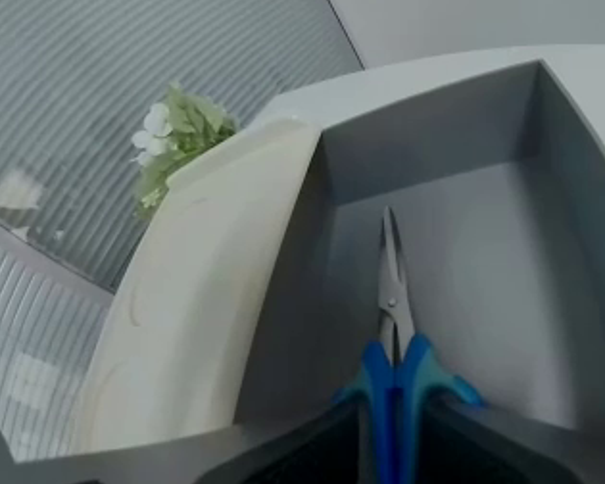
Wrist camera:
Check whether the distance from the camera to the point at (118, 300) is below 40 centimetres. yes
